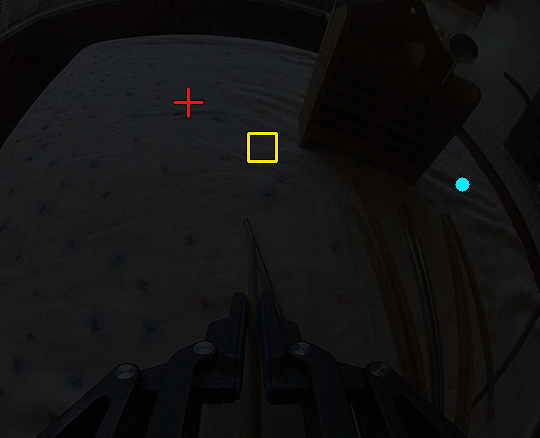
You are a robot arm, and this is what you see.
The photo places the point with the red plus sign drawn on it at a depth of 0.23 m.
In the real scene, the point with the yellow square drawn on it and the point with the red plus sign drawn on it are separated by 0.10 m, point to point.
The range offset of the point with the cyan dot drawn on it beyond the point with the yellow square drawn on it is 0.09 m.
